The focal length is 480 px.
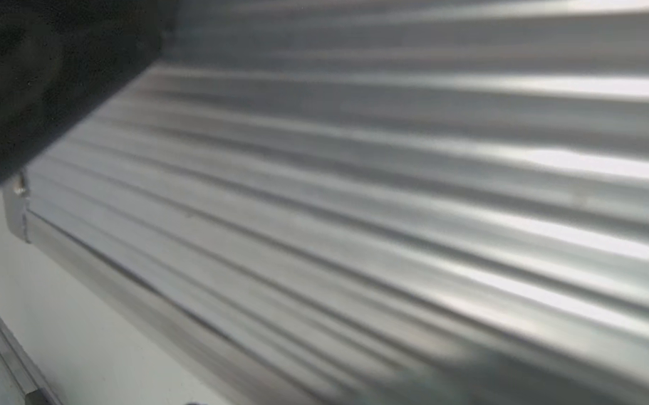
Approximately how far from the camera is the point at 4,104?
5.8 centimetres

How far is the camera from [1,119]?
5.8 cm

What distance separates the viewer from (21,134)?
6.1 cm

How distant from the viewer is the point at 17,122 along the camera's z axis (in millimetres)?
60

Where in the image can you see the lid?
(535,90)

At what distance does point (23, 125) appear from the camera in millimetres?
61
